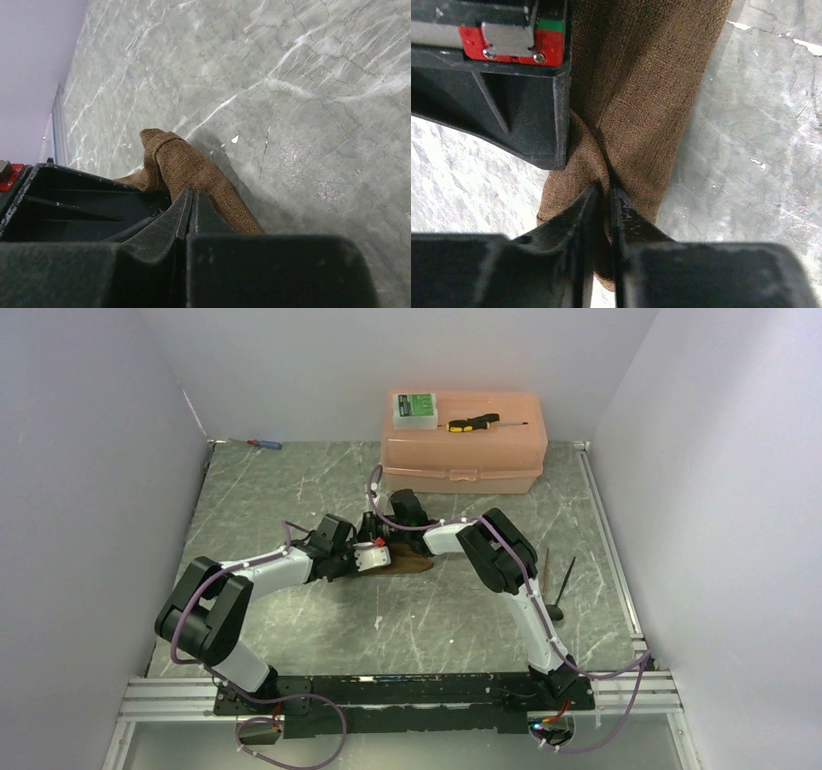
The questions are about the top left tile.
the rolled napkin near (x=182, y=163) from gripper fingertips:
2 centimetres
